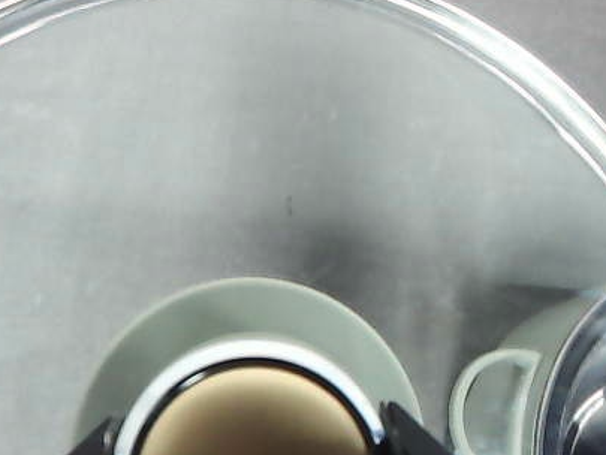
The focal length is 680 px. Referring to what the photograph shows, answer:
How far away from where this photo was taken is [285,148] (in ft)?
1.743

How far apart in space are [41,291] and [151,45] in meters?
0.217

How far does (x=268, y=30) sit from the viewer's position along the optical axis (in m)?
0.558

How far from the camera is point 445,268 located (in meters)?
0.505

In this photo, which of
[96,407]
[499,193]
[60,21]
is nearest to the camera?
[96,407]

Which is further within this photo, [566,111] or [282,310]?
[566,111]

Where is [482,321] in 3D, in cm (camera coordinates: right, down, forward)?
(12.8, 6.7, 49.2)

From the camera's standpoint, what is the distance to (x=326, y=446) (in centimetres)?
10.1

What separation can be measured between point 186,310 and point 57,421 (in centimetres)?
36.2

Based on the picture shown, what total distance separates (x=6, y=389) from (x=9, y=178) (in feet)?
0.523

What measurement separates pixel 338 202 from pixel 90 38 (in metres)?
0.241

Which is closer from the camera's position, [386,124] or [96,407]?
[96,407]

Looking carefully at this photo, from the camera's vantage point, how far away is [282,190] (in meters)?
0.518

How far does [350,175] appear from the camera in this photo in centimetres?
52.7

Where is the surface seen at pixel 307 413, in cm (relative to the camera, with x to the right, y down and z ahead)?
(0.1, 2.8, 10.1)

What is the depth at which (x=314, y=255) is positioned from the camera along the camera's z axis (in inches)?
19.71

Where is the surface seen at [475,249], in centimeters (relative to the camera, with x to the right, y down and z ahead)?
(12.7, 1.6, 51.3)

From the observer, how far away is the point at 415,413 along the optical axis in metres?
0.154

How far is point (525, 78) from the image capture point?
0.630ft

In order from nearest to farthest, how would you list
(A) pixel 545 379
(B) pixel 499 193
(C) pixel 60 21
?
(C) pixel 60 21, (A) pixel 545 379, (B) pixel 499 193

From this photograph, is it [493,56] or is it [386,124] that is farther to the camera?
[386,124]

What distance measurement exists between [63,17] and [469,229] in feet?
1.292
